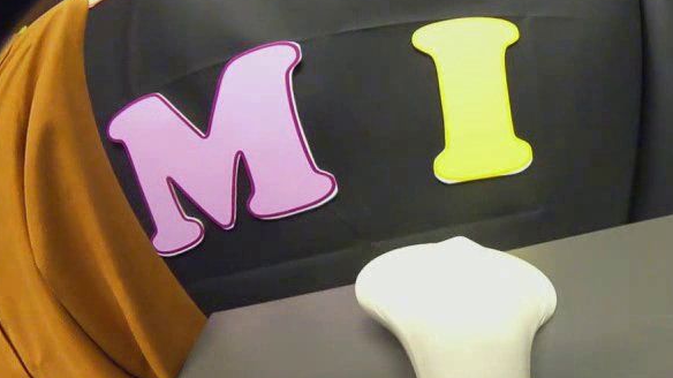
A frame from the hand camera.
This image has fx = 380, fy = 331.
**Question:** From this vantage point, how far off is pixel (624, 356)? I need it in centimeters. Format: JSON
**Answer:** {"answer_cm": 13.9}

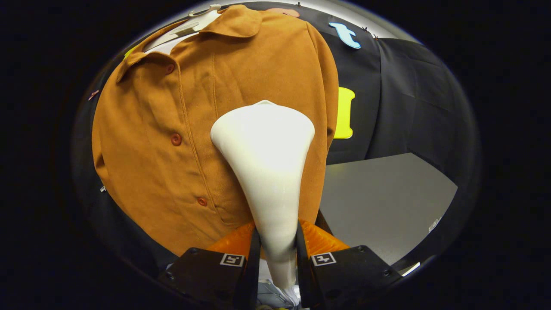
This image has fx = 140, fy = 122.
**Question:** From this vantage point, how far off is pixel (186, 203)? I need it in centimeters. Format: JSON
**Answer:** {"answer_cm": 15.7}

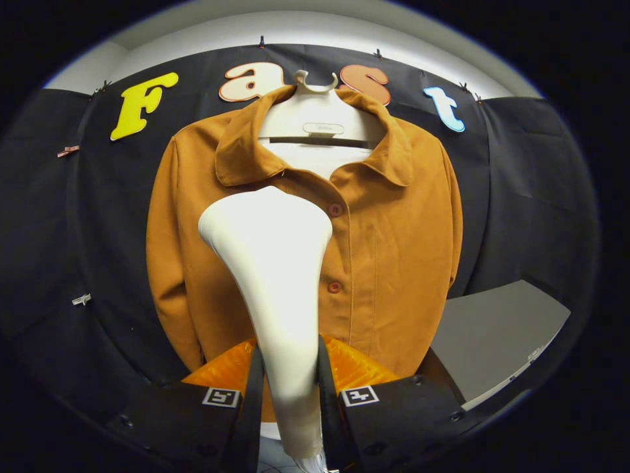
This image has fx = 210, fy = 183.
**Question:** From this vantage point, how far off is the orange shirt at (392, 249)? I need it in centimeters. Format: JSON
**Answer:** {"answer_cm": 25.1}

